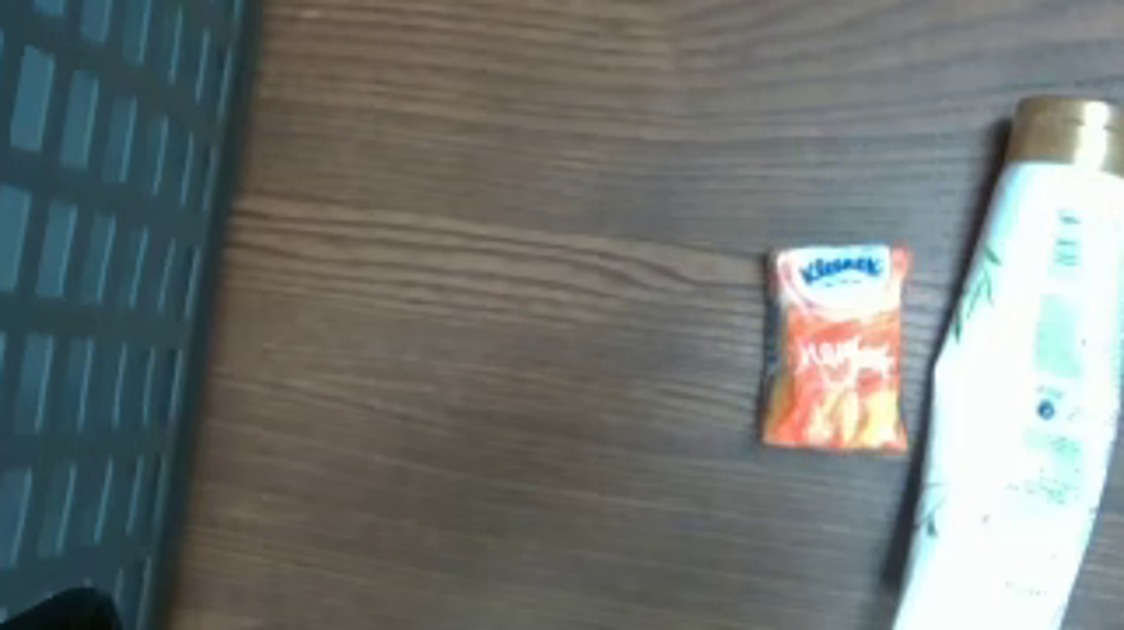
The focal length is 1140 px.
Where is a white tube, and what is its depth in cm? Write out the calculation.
Pixel: (1027, 390)
Opposite edges: (932, 377), (1115, 410)
Size in the image = sqrt((1115 - 932)^2 + (410 - 377)^2) = 186 px
Real size: about 6.3 cm
Depth = focal length * real size / size in the image = 1140 * 6.3 / 186 = 38.6 cm
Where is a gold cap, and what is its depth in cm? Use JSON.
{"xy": [1073, 131], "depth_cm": 40.7}
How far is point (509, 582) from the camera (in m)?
0.43
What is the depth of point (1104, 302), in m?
0.40
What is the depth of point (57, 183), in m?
0.31
